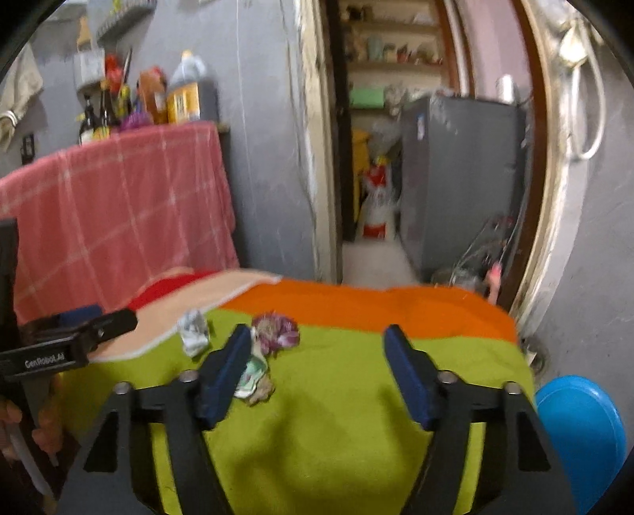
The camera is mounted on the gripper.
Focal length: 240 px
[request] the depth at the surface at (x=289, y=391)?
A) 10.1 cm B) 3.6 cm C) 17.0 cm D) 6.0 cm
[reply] C
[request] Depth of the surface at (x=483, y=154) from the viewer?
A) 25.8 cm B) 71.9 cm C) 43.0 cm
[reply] B
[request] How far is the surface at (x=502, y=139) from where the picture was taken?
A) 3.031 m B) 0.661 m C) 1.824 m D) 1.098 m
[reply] B
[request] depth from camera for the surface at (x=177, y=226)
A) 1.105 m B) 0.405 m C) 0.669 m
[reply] B
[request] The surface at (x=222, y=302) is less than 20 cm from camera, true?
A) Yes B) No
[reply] B
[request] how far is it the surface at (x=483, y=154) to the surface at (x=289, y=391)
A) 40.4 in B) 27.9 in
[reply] A
